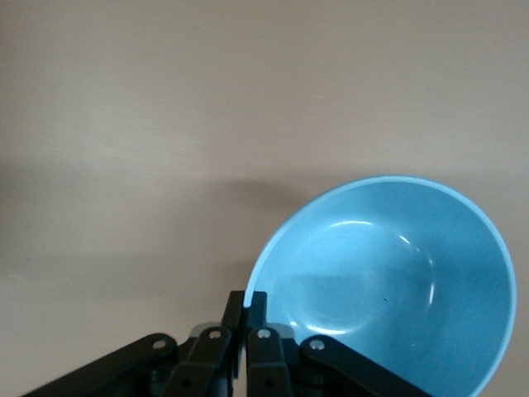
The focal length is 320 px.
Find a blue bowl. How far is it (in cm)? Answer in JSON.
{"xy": [392, 266], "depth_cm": 18.7}
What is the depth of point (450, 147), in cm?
25.9
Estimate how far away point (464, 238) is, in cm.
16.3
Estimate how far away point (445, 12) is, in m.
0.25
